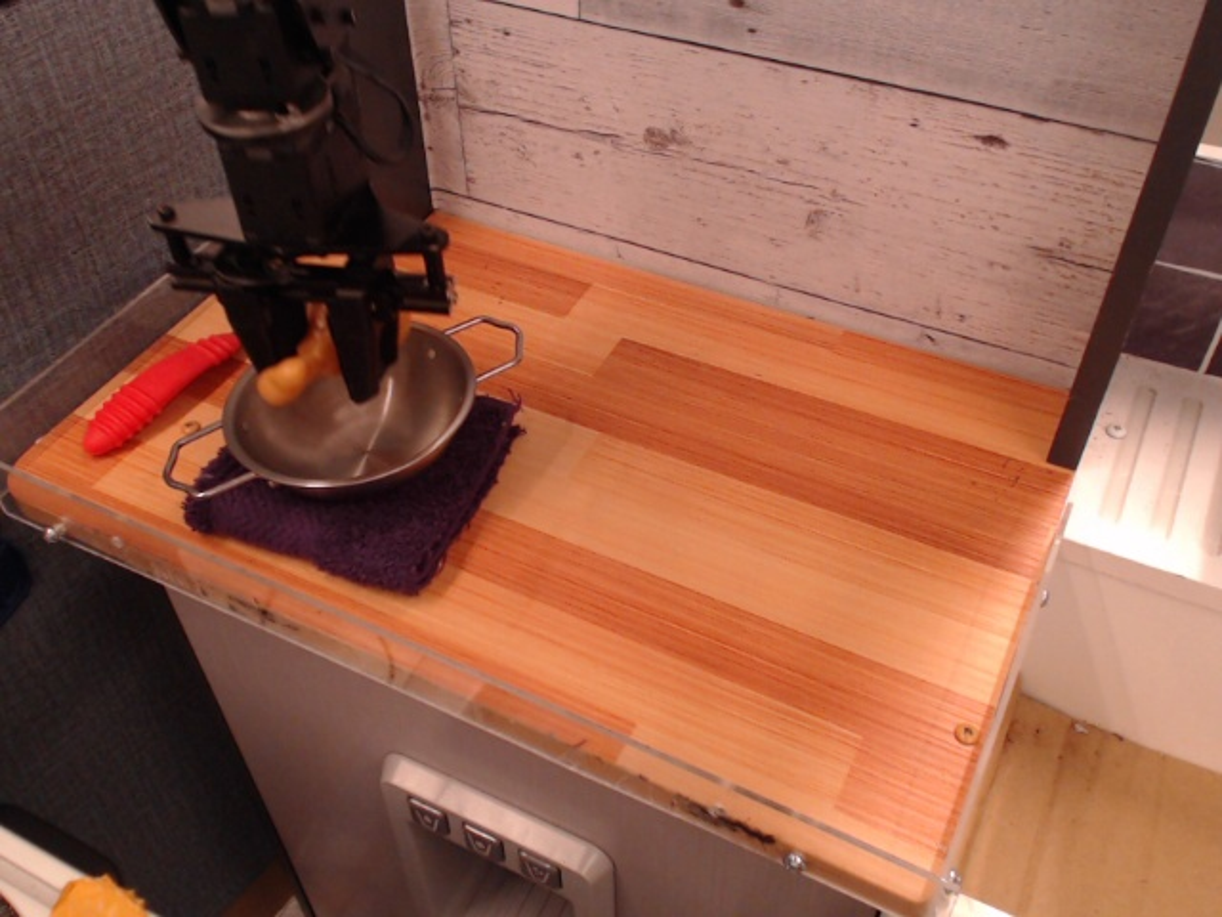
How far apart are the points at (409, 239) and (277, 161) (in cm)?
4.7
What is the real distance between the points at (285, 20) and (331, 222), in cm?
6.8
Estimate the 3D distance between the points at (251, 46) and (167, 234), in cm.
9.0
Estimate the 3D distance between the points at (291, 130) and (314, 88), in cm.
2.2
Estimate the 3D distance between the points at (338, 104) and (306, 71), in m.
0.026
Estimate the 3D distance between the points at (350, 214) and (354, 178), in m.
0.015
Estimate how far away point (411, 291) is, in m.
0.390
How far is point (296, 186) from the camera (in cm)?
36.1
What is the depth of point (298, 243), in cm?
37.7
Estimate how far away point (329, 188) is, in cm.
37.6
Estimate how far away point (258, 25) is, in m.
0.326
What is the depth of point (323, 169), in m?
0.370
